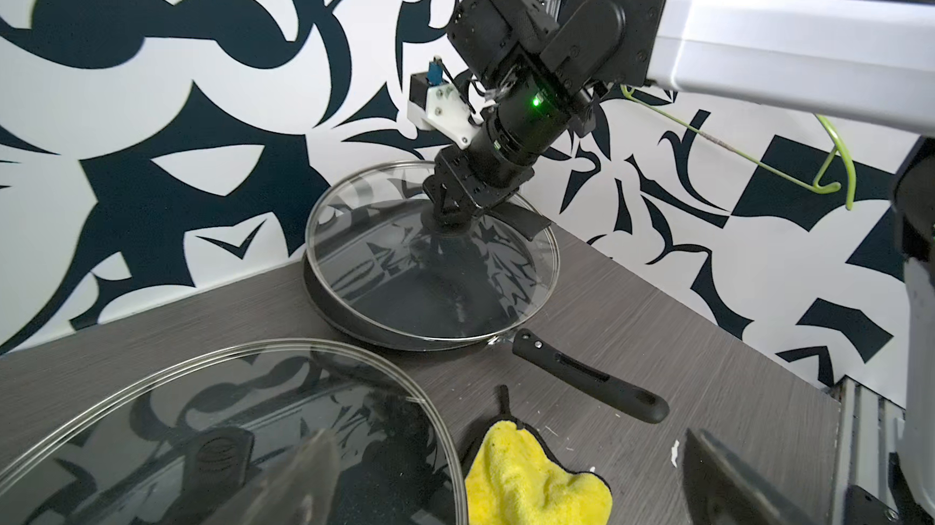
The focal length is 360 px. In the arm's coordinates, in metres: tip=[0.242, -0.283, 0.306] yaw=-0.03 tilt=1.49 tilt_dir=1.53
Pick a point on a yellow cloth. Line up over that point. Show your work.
Yellow cloth: at (540, 511)
Where the gripper would land: below the image
Error right in the image ~ 0.077 m
Error up in the image ~ 0.100 m
Image right, in the arm's axes = (cos(yaw), sin(yaw)) = (cos(-0.03), sin(-0.03)) = (1.000, -0.030)
Image up, in the arm's axes = (-sin(yaw), cos(yaw)) = (0.030, 1.000)
Move = error right * image right + error up * image up = 0.077 * (1.000, -0.030) + 0.100 * (0.030, 1.000) = (0.080, 0.098) m
New position = tip + move = (0.242, -0.283) + (0.080, 0.098) = (0.322, -0.185) m
Length of the move = sqrt(0.080**2 + 0.098**2) = 0.127 m
Already lined up (within 0.02 m)? 0.127 >= 0.02, so no
